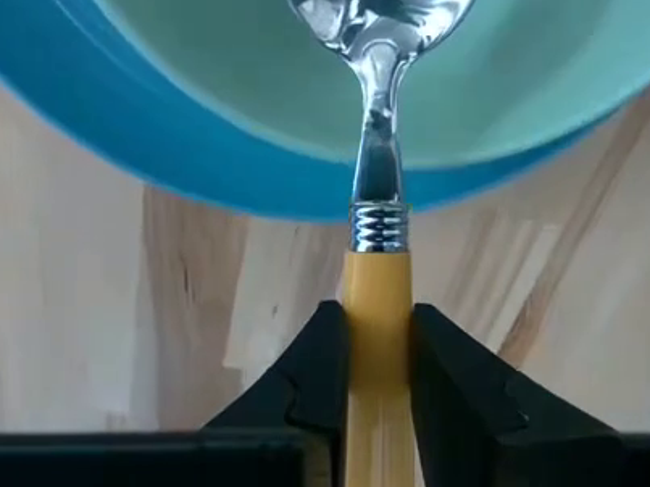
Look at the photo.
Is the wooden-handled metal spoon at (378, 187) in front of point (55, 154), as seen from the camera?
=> Yep
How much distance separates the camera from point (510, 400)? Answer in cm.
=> 6.6
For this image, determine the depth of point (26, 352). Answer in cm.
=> 25.8
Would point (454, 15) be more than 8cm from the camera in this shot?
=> Yep
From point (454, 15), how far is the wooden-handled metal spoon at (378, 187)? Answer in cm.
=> 3.7
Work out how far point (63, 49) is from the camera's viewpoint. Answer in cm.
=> 16.7
